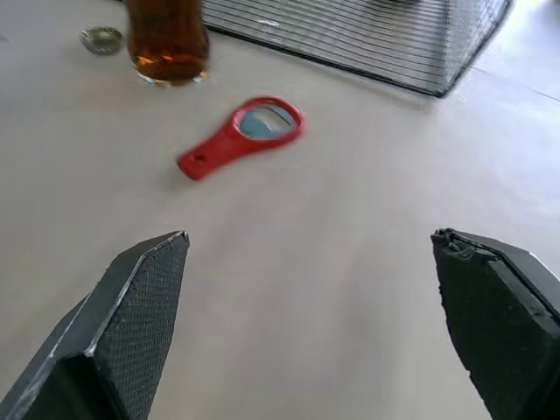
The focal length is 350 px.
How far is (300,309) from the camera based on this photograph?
0.14m

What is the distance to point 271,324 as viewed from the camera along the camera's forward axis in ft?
0.45

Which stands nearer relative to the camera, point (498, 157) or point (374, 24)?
point (498, 157)

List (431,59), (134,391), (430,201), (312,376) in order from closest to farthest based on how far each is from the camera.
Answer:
(134,391), (312,376), (430,201), (431,59)

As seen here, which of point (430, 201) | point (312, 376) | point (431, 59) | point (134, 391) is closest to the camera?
point (134, 391)

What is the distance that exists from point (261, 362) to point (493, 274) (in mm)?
88

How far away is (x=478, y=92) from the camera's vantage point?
265mm

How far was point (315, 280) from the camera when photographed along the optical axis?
0.15m

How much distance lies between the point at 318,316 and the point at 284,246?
36 millimetres

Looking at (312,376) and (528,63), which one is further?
(528,63)

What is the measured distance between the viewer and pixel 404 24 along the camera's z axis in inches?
12.92

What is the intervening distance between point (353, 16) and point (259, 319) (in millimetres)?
312

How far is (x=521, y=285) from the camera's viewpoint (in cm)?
6.6

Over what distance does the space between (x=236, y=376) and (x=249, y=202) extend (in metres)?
0.09

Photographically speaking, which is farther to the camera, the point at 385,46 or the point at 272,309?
the point at 385,46

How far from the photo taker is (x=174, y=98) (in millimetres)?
229

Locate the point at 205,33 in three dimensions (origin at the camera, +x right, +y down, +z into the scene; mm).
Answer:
(-49, -121, 236)

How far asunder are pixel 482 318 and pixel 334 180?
12.8cm

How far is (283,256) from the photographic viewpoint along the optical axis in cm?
15.9

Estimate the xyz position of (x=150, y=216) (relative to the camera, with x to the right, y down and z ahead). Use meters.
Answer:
(-0.060, 0.003, 0.165)

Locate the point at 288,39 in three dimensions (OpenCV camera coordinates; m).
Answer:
(0.011, -0.144, 0.290)

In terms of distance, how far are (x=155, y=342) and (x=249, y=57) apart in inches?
9.59

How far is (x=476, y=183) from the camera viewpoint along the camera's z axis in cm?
20.4
